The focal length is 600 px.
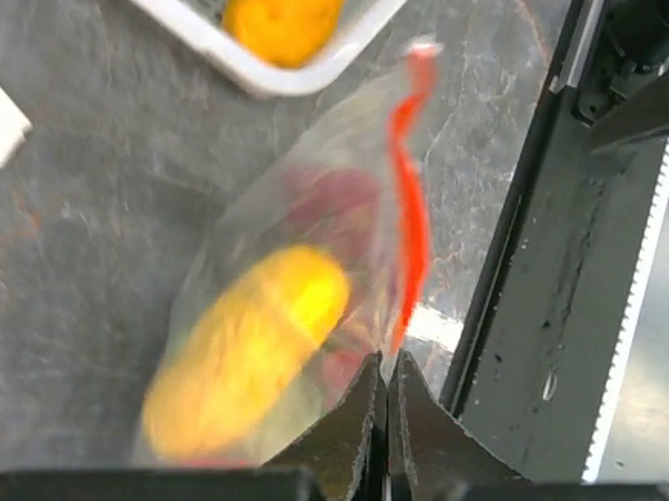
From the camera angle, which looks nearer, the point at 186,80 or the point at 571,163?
the point at 186,80

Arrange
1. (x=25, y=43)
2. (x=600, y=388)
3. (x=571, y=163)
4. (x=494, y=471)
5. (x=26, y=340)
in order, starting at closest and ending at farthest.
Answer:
(x=494, y=471) → (x=26, y=340) → (x=25, y=43) → (x=600, y=388) → (x=571, y=163)

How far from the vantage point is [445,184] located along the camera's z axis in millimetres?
469

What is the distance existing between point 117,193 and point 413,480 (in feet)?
1.24

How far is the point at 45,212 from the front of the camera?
0.40 m

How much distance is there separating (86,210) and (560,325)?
14.02 inches

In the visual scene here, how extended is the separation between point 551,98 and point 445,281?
0.20 metres

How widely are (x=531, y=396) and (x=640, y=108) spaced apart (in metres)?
0.28

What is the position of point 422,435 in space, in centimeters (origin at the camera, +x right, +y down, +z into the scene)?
(1.4, 2.9, 9.2)

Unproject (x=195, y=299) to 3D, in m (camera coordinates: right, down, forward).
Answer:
(-0.090, 0.033, 0.401)

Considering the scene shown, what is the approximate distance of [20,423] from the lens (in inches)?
14.60

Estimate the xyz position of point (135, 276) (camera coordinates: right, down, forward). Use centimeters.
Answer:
(-12.8, 1.8, 40.4)

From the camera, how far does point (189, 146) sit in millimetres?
430

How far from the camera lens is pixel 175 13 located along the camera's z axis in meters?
0.34

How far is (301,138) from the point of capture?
1.462ft

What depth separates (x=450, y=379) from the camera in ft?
1.45

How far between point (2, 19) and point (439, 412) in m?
0.43

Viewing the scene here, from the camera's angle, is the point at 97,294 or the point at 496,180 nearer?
the point at 97,294

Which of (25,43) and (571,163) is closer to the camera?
(25,43)

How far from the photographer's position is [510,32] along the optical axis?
0.51 m

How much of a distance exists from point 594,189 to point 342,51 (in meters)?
0.27

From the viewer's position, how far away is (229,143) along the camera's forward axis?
0.44 m

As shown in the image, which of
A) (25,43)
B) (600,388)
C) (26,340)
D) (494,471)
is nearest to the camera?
(494,471)
